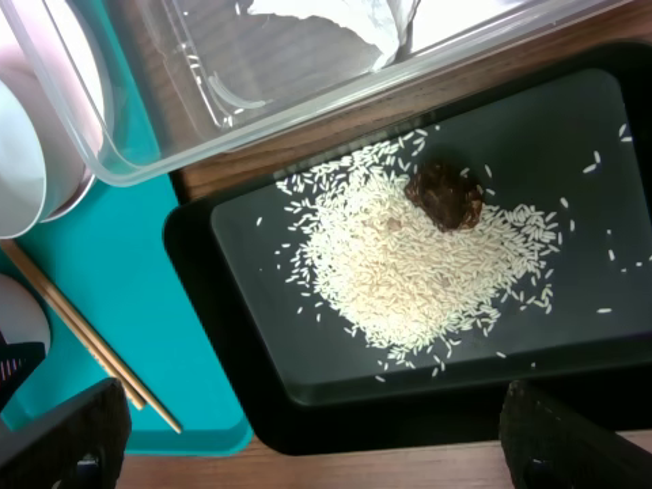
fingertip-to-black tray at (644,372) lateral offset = Right 18.7 cm.
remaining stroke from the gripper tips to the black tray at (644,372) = 12.4 cm.
